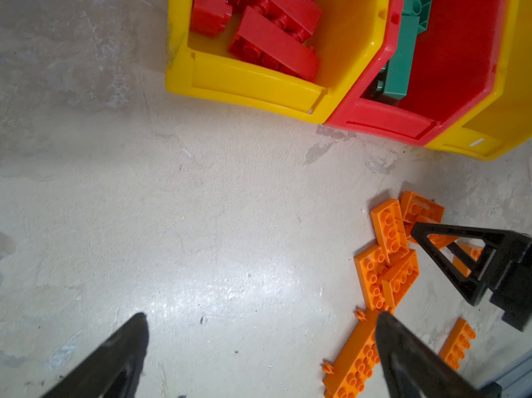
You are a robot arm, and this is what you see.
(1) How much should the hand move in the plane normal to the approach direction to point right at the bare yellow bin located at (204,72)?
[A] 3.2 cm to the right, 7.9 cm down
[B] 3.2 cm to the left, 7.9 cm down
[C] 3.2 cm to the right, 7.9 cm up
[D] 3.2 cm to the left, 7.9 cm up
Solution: [D]
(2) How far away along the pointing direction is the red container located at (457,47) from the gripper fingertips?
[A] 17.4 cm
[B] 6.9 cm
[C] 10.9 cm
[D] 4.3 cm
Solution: [A]
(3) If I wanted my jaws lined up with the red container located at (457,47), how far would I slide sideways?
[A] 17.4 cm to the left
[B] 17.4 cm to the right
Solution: [B]
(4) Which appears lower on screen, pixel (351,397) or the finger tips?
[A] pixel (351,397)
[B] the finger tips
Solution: [A]
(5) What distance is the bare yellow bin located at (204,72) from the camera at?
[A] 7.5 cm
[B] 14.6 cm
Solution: [B]
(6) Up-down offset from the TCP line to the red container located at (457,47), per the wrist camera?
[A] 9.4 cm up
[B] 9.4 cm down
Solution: [A]
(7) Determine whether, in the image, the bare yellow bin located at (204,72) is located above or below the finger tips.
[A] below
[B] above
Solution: [B]
